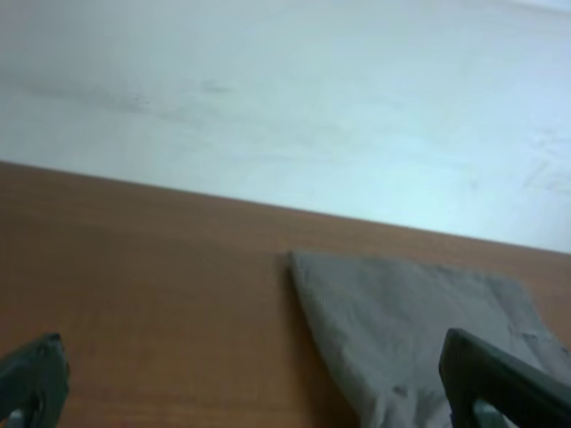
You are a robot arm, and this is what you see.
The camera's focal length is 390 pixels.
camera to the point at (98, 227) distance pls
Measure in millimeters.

I'd estimate 483 mm.

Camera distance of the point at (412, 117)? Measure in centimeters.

It's about 61.0 cm away.

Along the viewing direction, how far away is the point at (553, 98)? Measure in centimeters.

I'd estimate 61.7 cm.

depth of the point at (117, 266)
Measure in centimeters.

Maybe 42.3 cm.

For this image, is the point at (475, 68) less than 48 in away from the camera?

yes

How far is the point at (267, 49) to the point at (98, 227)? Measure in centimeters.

That's roughly 33.7 cm.

